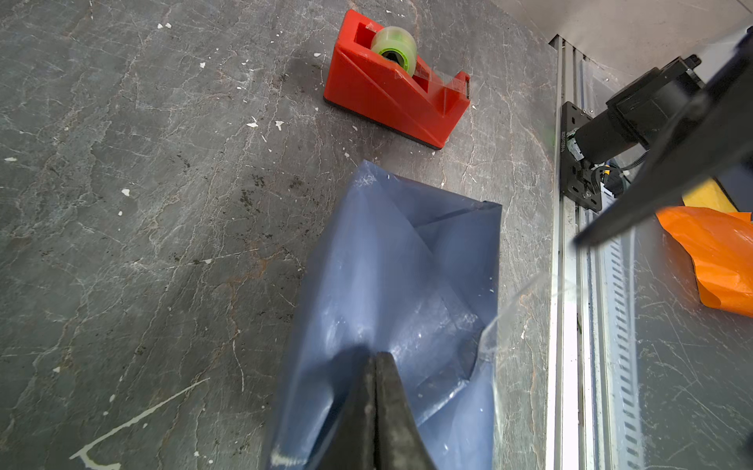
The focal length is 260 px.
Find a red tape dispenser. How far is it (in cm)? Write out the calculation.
Location: (390, 98)
Opposite edges: (333, 50), (466, 110)
Span in the image = sqrt((466 - 333)**2 + (110 - 50)**2) = 146 px
Physical span ~ 14.3 cm
Distance from the camera = focal length * physical span / span in the image = 260 * 14.3 / 146 = 25.5 cm
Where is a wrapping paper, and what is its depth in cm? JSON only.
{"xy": [390, 260], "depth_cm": 10.2}
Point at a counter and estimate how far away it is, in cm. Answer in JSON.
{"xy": [163, 203], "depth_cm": 20.3}
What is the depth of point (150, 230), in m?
0.194
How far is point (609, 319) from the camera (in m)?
0.328
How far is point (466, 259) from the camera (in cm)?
11.2
